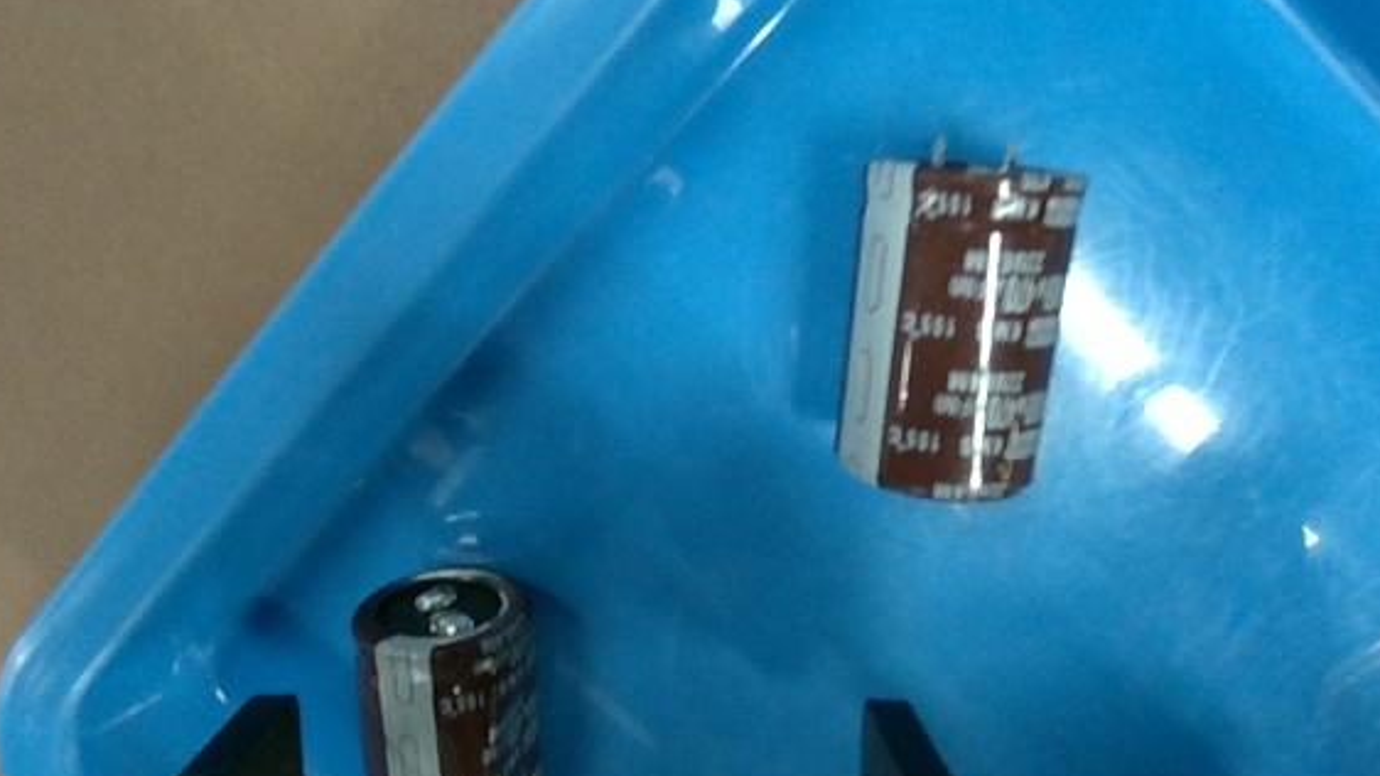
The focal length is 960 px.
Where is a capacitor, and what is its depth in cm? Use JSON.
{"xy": [445, 649], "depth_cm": 14.9}
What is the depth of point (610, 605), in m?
0.174
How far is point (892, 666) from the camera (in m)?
0.173
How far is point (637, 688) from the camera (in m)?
0.179
